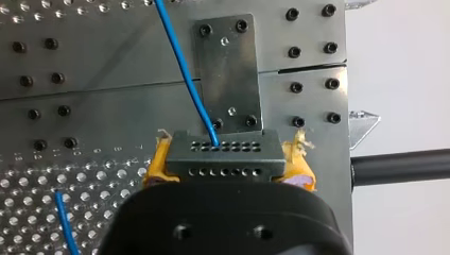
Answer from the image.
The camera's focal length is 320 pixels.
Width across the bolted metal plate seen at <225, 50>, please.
Approx. 5 cm
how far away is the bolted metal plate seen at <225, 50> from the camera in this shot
Approx. 27 cm
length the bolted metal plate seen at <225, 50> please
Approx. 10 cm
